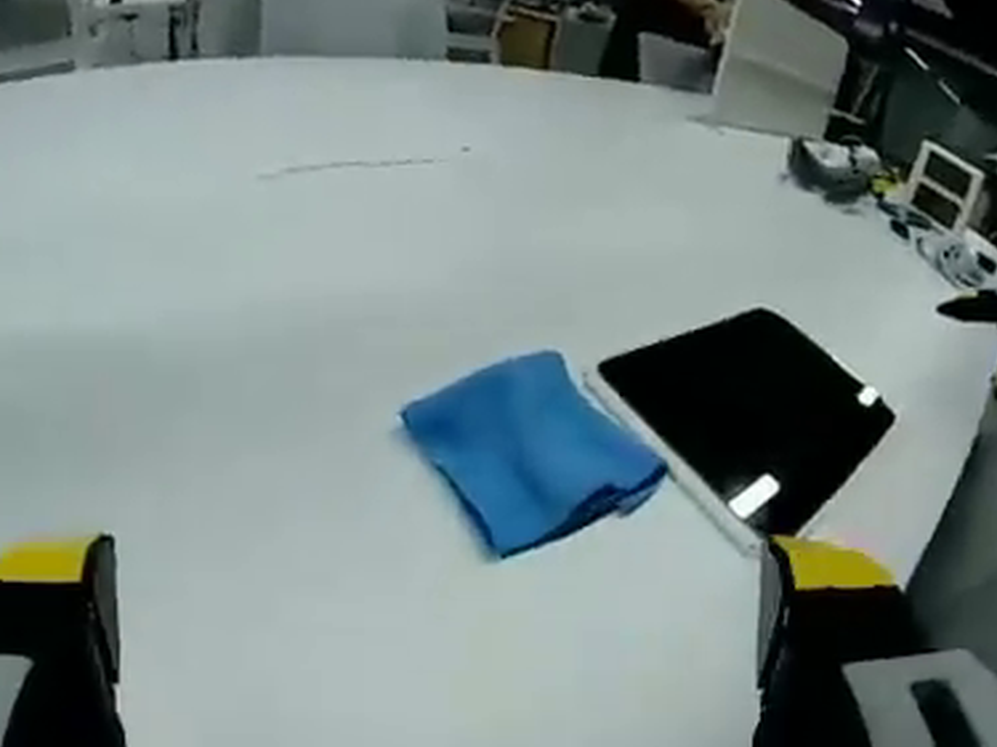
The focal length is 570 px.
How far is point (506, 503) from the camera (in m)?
0.251
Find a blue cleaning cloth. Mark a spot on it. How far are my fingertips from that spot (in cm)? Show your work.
Where the fingertips would meet: pixel (417, 538), depth: about 12.4 cm
Blue cleaning cloth: pixel (541, 463), depth: about 25.8 cm
Ahead = object depth - fingertip depth = 25.8 - 12.4 = 13.4 cm
Right of the fingertips: about 5.6 cm
Down from the fingertips: about 1.7 cm
Total distance = sqrt(ahead^2 + right^2 + down^2) = sqrt(13.4^2 + 5.6^2 + 1.7^2) = 14.6 cm
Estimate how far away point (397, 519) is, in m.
0.251
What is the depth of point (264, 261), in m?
0.427
